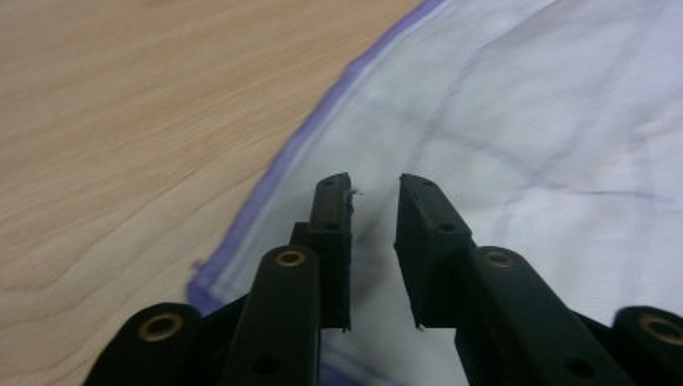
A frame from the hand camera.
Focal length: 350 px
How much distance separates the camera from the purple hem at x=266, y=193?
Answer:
12.7 cm
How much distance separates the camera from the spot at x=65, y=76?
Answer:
14.4 cm
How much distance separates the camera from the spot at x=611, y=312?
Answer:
11.5 cm
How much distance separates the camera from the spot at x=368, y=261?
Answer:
11.9 cm
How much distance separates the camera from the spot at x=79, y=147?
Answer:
13.2 cm
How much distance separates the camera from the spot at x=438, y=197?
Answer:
8.8 cm
